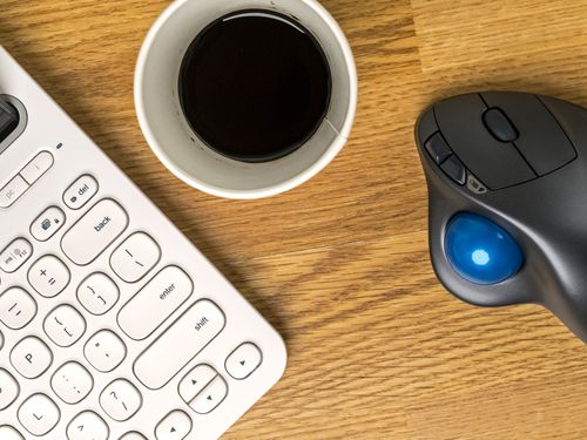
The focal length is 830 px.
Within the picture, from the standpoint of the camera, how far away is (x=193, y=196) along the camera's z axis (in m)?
0.50

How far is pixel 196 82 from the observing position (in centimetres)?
47

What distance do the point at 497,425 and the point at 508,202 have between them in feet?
0.48

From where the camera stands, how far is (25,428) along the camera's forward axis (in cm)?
47

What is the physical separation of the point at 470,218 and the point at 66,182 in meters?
0.23

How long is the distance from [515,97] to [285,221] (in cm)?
15

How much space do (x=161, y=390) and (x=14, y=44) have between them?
8.8 inches

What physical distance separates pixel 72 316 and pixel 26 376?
0.14ft

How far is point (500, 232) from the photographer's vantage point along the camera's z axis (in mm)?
454

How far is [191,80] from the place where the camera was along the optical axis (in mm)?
469

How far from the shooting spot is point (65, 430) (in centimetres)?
47

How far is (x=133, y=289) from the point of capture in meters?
0.47

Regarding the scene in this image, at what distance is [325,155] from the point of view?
16.3 inches

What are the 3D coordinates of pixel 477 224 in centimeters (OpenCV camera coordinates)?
(10, 0, 46)

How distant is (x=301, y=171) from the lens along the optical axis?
42cm

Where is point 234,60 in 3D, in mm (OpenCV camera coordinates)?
(-34, -91, 474)

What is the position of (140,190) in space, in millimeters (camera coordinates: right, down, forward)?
(-87, -17, 469)

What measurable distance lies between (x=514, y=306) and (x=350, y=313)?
0.32 feet
